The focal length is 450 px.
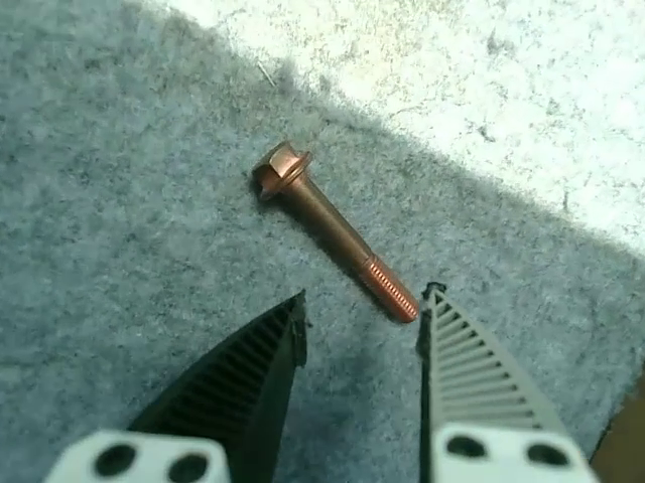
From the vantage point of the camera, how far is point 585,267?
0.607ft

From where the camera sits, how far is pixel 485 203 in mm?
172

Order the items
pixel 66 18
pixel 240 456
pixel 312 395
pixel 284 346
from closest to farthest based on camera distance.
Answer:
pixel 240 456 → pixel 284 346 → pixel 66 18 → pixel 312 395

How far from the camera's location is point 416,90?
0.162m

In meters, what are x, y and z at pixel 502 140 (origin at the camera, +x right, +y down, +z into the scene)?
(0.068, -0.038, 0.172)

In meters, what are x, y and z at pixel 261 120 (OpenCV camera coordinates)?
(-0.020, -0.040, 0.151)

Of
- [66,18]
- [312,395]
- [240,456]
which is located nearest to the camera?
[240,456]

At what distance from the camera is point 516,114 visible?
0.565ft

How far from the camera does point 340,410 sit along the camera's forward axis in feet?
0.545

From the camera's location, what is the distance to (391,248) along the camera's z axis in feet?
0.541

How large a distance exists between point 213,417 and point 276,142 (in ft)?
0.313

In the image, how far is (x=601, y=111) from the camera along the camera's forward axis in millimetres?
181

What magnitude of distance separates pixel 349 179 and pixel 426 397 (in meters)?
0.084

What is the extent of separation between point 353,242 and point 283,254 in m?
0.024

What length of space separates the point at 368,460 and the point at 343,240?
8.5 centimetres

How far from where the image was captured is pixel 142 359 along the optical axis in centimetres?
14.8

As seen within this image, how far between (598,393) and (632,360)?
21mm

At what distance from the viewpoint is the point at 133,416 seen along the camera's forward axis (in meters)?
0.150

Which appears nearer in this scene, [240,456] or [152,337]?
[240,456]

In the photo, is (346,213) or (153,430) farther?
(346,213)

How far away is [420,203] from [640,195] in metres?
0.099

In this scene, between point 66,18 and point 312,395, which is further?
point 312,395

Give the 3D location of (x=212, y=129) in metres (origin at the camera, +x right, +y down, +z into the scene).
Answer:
(-0.036, -0.036, 0.147)
